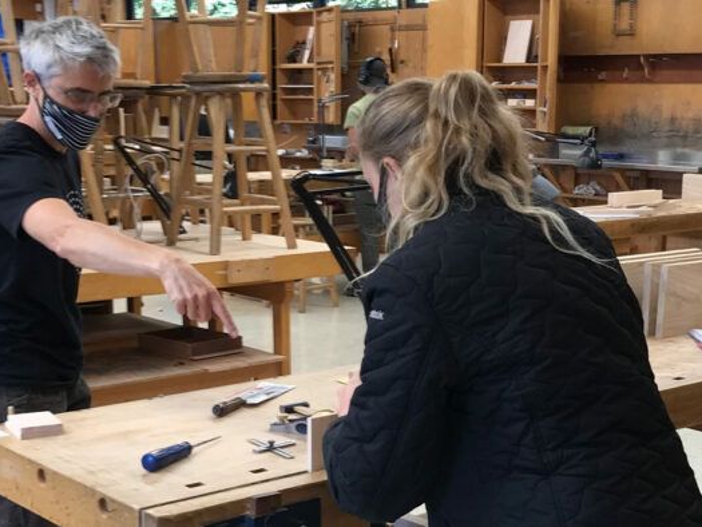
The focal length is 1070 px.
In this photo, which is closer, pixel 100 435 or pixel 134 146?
pixel 100 435

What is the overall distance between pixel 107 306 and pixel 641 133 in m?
4.83

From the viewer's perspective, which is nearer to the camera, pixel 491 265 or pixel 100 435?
pixel 491 265

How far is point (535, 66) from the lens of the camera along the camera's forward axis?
8.71m

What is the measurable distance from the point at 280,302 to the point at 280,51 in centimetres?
770

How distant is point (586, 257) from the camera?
1.52 metres

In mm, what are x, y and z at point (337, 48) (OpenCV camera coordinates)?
(-132, -2116, 10554)

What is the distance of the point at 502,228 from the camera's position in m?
1.46

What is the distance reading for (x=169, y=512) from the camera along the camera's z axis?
5.11 feet

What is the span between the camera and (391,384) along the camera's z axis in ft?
4.71

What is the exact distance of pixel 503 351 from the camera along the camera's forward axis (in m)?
1.43

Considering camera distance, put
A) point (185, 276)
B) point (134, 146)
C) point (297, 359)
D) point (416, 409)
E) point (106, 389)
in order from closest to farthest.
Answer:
1. point (416, 409)
2. point (185, 276)
3. point (106, 389)
4. point (134, 146)
5. point (297, 359)

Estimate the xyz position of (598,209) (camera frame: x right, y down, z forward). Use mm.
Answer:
(1165, -255, 5059)

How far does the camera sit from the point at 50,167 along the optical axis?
2.15 metres

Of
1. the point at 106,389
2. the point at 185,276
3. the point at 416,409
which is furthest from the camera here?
the point at 106,389

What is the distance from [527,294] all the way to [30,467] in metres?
0.91

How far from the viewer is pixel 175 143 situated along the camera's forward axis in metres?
4.37

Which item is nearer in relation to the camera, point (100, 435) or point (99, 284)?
point (100, 435)

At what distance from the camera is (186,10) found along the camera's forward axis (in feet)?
12.9

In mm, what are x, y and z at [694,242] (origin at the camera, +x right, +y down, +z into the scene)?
(2546, -154, 7968)

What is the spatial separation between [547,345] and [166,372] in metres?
2.41

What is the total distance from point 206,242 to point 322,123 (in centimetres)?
660

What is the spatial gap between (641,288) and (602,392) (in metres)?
1.34
